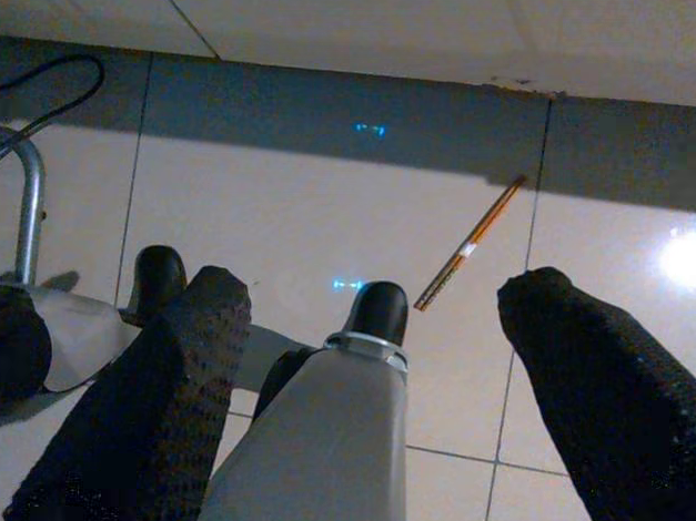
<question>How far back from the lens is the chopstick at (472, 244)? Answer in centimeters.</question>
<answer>59.7 cm</answer>
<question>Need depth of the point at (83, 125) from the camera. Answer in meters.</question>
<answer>0.653 m</answer>
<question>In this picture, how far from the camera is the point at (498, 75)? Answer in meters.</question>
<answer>0.483 m</answer>
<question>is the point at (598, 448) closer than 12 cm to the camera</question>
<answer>Yes</answer>
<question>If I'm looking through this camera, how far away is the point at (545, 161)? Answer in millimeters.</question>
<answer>584 mm</answer>
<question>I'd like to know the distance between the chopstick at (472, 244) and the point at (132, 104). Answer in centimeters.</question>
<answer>53.1 cm</answer>
